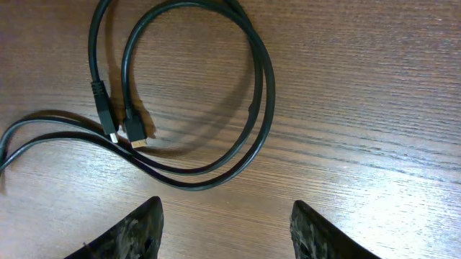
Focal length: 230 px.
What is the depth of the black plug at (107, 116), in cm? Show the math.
Physical span ≈ 5.3 cm
Edge pixels: (95, 81), (116, 142)
Span in pixels = √((116 - 95)² + (142 - 81)²) = 65 px
Depth = focal length × physical span / span in pixels = 230 × 5.3 / 65 = 18.8 cm
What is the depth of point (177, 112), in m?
0.19
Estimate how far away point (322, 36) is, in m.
0.15
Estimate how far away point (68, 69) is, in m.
0.20
